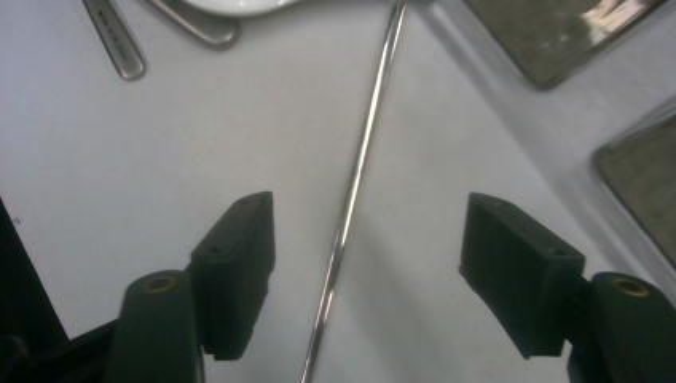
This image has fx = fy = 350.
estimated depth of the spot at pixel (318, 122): 167 mm
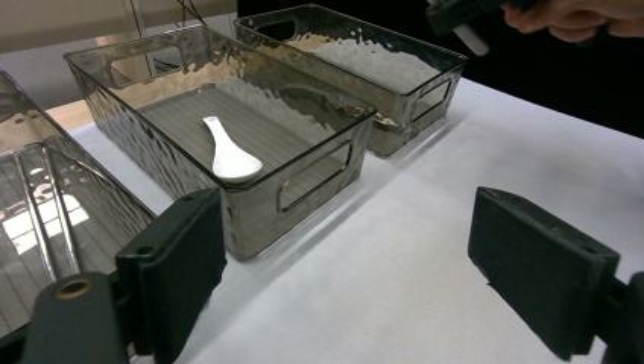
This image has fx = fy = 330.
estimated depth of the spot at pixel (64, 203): 267 mm
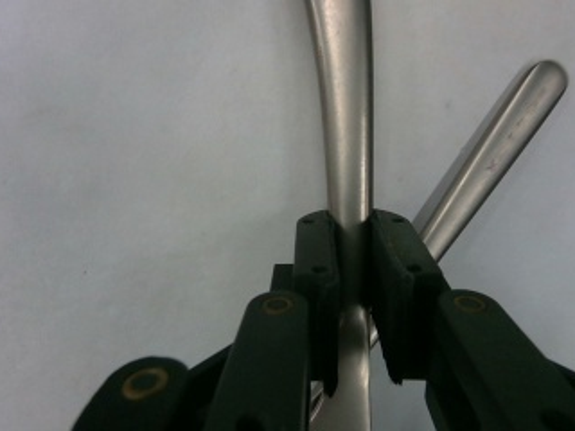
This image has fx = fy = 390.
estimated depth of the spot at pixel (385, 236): 85 mm
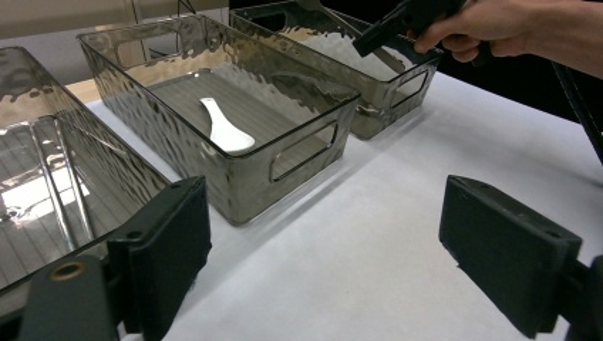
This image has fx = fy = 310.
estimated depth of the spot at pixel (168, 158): 286 mm
